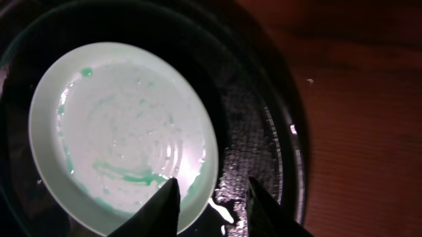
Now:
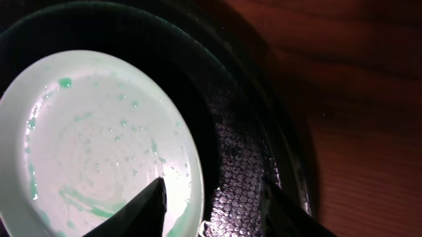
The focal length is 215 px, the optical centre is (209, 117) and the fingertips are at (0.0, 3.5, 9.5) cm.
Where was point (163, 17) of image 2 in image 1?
[168, 7]
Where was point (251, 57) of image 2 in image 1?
[247, 37]
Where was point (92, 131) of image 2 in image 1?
[116, 111]
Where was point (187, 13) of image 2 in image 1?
[190, 3]
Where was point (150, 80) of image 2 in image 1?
[163, 62]
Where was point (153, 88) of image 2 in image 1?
[166, 69]
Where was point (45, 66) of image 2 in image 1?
[69, 59]
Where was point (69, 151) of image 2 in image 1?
[98, 130]
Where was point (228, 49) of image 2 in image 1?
[228, 32]
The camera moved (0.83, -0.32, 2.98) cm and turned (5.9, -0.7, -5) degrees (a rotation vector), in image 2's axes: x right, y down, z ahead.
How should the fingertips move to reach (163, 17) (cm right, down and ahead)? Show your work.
Same point in image 1: (168, 7)
Lens distortion: small
Corrected for the turn = (168, 7) rotated by (-5.9, 0.7, 5) degrees = (181, 31)
Shift in x = 181 − 163 = 18 px
Pixels from centre = 181 − 209 = -28 px
Depth = (focal length × move right − pixels from centre × move ahead) / shift = (215 × 0.83 − (-28) × 2.98) / 18 = (178.45 − (-83.44)) / 18 = 261.89 / 18 = 14.5 cm
Right of the camera = (x − centre x) × depth / focal length = (163 − 209) × 14.5 / 215 = -3.1 cm
Down from the camera = (y − centre y) × depth / focal length = (17 − 117) × 14.5 / 215 = -6.7 cm
From the fingertips = (right, down, depth) − fingertips = (-3.1, -6.7, 14.5) − (0.0, 3.5, 9.5) = (-3.1, -10.2, 5.0) cm
Between the fingers? no
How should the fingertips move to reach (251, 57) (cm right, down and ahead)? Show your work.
Same point in image 1: (247, 37)
Lens distortion: small
Corrected for the turn = (247, 37) rotated by (-5.9, 0.7, 5) degrees = (254, 65)
Shift in y = 65 − 57 = 8 px, too small to triangulate
Depth ≈ 13.1 cm
Right of the camera = (x − centre x) × depth / focal length = (251 − 209) × 13.1 / 215 = 2.6 cm
Down from the camera = (y − centre y) × depth / focal length = (57 − 117) × 13.1 / 215 = -3.7 cm
From the fingertips = (right, down, depth) − fingertips = (2.6, -3.7, 13.1) − (0.0, 3.5, 9.5) = (2.6, -7.2, 3.6) cm
Between the fingers? no
